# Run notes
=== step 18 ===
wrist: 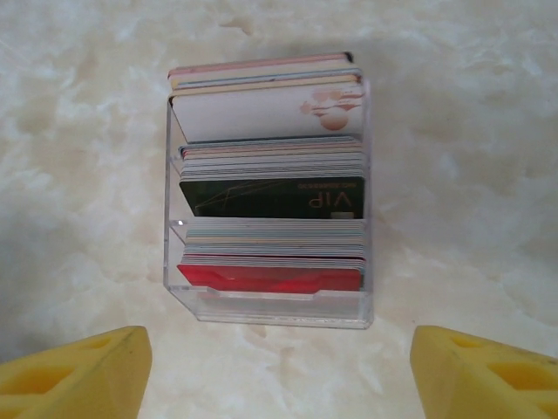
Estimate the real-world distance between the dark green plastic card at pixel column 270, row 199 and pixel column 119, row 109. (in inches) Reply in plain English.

The Euclidean distance from the dark green plastic card at pixel column 270, row 199 to pixel column 119, row 109 measures 6.8 inches.

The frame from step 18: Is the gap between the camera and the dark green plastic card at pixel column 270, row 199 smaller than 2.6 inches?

No

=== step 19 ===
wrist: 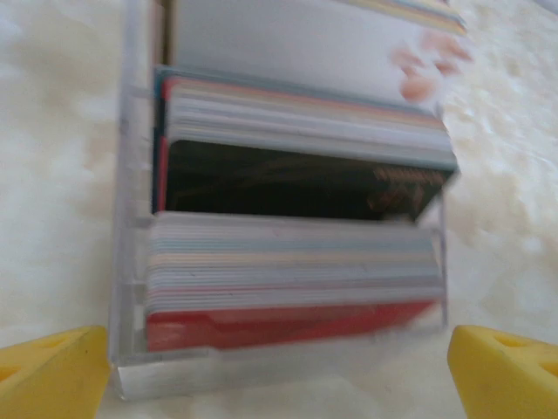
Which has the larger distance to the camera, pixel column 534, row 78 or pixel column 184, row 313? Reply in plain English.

Of pixel column 534, row 78 and pixel column 184, row 313, the one with the larger depth is pixel column 534, row 78.

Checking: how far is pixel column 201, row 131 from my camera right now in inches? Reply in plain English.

Along the camera's viewing axis, pixel column 201, row 131 is 2.9 inches out.

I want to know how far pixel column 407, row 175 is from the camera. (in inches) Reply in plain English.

Pixel column 407, row 175 lies at roughly 3.6 inches from the camera.

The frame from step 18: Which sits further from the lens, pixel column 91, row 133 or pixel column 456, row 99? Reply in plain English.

Of pixel column 456, row 99 and pixel column 91, row 133, the one sitting further away is pixel column 91, row 133.

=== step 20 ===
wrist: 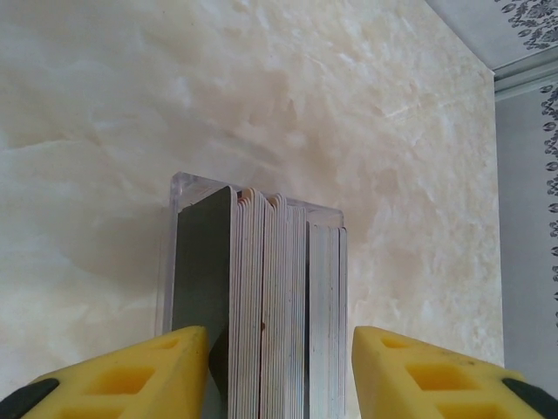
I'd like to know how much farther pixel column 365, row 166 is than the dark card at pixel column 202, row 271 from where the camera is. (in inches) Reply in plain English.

Along the depth axis, pixel column 365, row 166 lies beyond the dark card at pixel column 202, row 271 by 6.2 inches.

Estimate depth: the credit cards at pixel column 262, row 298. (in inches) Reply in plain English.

The camera's distance to the credit cards at pixel column 262, row 298 comes out to 4.1 inches.

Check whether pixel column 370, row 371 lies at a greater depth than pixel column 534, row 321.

No

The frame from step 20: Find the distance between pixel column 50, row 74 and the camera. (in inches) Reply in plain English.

The camera's distance to pixel column 50, row 74 comes out to 5.5 inches.

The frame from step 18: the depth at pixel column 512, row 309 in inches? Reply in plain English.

The photo places pixel column 512, row 309 at a depth of 7.1 inches.

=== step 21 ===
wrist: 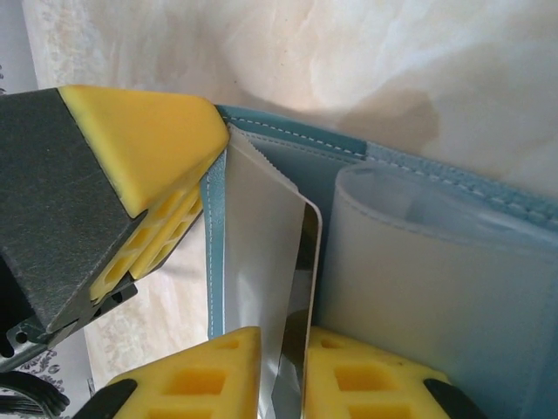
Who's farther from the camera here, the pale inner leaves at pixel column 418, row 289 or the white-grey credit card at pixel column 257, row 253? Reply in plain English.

Checking the pale inner leaves at pixel column 418, row 289 against the white-grey credit card at pixel column 257, row 253, the farther from the camera turns out to be the white-grey credit card.

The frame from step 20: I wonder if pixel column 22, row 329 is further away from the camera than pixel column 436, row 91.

No

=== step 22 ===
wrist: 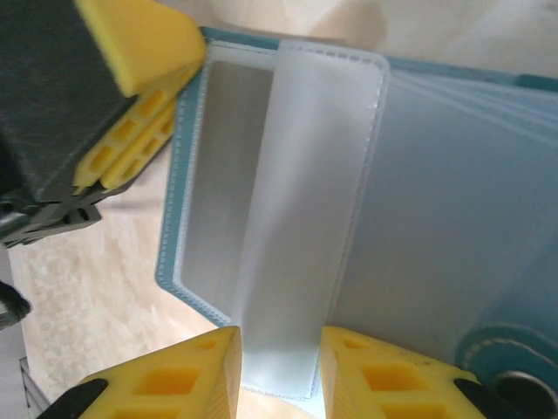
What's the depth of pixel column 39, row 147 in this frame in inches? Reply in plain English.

The camera is separated from pixel column 39, row 147 by 3.6 inches.

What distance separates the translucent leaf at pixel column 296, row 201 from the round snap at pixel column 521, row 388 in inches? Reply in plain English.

A string stretched from the translucent leaf at pixel column 296, row 201 to the round snap at pixel column 521, row 388 would measure 2.5 inches.

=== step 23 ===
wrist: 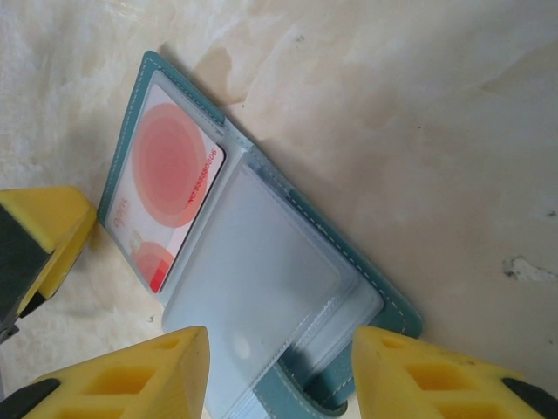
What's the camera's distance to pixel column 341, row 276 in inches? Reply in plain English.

Measured from the camera, pixel column 341, row 276 is 4.1 inches away.

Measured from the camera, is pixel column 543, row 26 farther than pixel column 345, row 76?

No

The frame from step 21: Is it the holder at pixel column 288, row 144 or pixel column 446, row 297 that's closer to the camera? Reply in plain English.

Between the holder at pixel column 288, row 144 and pixel column 446, row 297, the one more in the foreground is pixel column 446, row 297.

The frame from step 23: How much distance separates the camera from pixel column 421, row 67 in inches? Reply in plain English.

Pixel column 421, row 67 is at a depth of 3.5 inches.

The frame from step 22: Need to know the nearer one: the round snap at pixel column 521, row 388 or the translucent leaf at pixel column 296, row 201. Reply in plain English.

From the camera's viewpoint, the closer of the round snap at pixel column 521, row 388 and the translucent leaf at pixel column 296, row 201 is the round snap.

